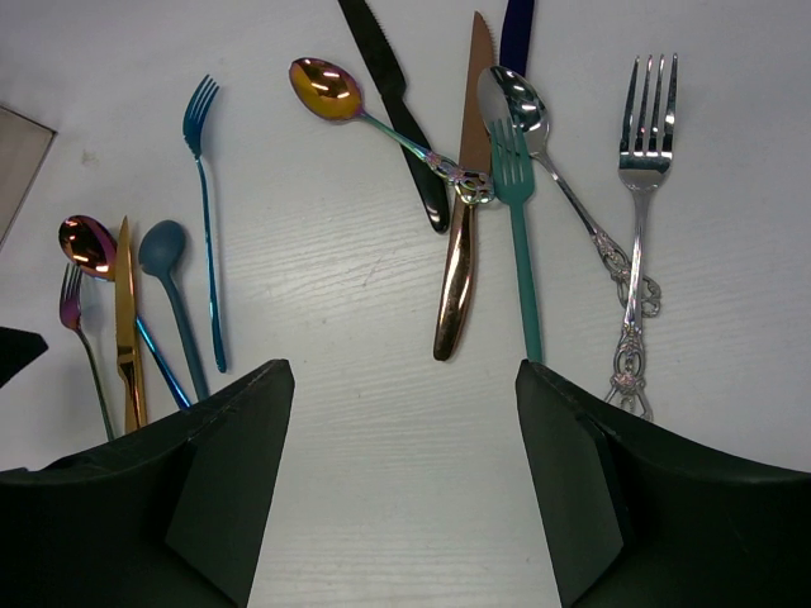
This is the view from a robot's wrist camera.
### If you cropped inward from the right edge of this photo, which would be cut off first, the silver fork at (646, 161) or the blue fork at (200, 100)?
the silver fork

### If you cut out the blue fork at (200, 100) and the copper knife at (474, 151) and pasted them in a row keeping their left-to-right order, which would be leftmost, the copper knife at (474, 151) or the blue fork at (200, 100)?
the blue fork

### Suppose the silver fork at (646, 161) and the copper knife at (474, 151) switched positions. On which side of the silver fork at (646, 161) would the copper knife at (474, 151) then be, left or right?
right

